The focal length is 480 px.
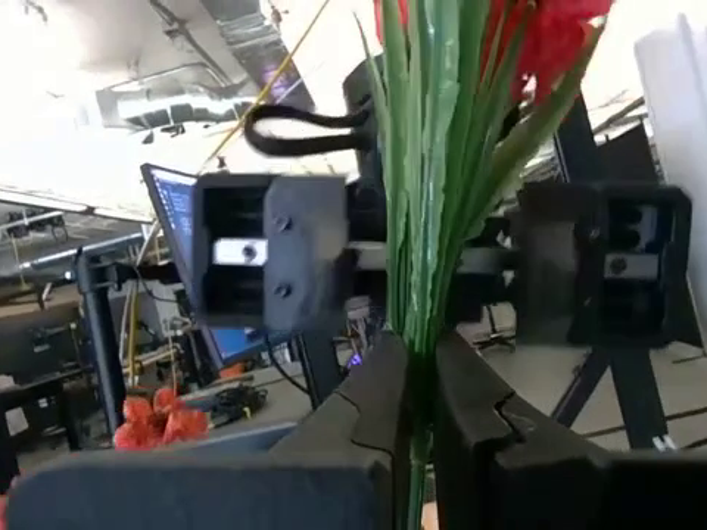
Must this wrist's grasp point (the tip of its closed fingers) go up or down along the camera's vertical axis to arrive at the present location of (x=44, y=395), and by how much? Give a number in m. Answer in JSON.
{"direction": "down", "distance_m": 0.965}

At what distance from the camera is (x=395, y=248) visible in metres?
0.11

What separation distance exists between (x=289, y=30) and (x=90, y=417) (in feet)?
10.55

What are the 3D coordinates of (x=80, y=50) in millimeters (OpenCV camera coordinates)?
(-1802, -1414, 3180)

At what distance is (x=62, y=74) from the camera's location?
330.4 cm

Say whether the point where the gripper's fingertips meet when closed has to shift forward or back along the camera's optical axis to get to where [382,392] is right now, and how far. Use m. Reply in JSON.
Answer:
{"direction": "back", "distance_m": 0.035}

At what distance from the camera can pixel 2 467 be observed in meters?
3.48

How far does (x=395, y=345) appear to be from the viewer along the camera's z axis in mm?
96

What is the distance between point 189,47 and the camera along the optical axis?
10.944 ft

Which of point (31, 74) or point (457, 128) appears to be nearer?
point (457, 128)

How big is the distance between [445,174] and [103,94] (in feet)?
13.24

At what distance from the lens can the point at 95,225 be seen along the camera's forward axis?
4.49 m

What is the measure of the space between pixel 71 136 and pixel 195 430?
4202mm

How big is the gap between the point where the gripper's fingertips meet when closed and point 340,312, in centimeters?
6.8

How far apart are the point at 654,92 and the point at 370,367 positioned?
4.35 m

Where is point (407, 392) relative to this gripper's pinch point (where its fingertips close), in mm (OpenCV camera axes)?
(-4, 1, -30)

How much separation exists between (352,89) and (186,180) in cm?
80.4

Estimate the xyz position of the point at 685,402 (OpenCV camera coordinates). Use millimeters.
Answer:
(1905, 790, 2650)

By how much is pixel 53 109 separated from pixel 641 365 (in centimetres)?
405.3

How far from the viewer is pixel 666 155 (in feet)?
11.74

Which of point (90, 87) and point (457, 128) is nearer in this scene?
point (457, 128)

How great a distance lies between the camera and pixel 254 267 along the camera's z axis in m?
0.19

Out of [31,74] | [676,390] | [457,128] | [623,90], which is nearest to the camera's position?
[457,128]

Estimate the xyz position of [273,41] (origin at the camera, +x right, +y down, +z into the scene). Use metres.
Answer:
(-0.549, -1.529, 3.285)

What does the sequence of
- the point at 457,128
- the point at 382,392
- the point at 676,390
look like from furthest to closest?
the point at 676,390
the point at 457,128
the point at 382,392

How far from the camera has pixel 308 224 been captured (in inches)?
6.88

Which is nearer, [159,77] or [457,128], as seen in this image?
[457,128]
